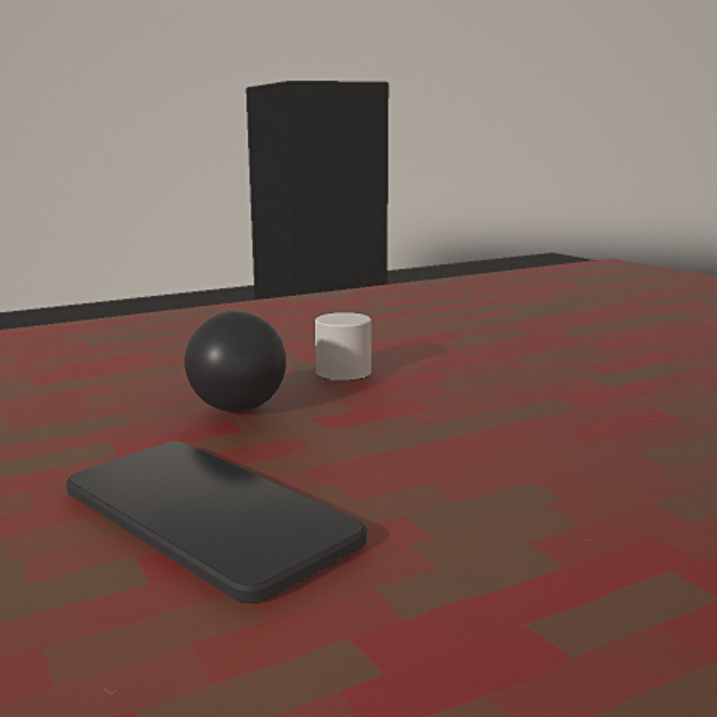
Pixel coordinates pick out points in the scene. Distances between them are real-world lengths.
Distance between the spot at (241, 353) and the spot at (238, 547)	0.172 meters
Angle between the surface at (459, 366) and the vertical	90°
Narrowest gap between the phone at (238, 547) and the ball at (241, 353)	0.050 meters
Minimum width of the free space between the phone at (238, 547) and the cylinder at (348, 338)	0.160 meters
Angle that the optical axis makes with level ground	16°
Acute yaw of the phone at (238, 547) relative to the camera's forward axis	47°
